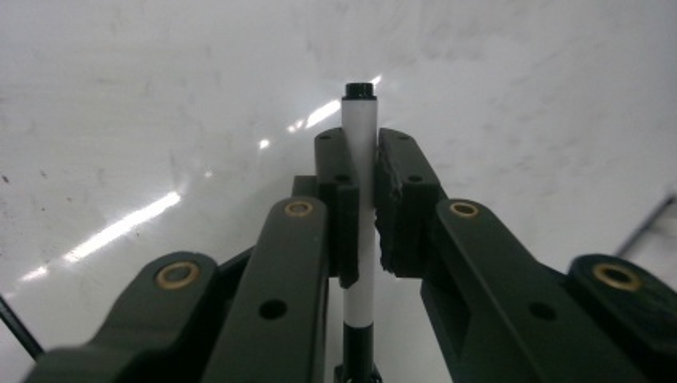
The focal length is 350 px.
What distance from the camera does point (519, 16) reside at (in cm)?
17.6

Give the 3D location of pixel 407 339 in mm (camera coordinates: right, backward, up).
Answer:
(28, -141, -60)

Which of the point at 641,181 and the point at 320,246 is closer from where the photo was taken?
the point at 320,246

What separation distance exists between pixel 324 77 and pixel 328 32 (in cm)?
1.9

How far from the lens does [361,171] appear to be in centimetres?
10.8

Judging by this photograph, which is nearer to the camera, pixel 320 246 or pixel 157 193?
pixel 320 246

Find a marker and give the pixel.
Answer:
(360,160)

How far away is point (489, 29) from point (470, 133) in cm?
5.5

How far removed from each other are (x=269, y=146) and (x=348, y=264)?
6.1cm

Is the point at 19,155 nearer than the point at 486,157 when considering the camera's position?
Yes

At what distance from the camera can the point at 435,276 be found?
0.082m

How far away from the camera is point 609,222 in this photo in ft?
0.607

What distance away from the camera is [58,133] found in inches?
4.24

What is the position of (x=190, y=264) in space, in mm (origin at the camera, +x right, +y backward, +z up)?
(-29, -67, -14)

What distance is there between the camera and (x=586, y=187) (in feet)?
0.596

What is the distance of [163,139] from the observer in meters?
0.117

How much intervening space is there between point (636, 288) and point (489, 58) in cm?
13.6

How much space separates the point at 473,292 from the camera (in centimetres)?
6.2
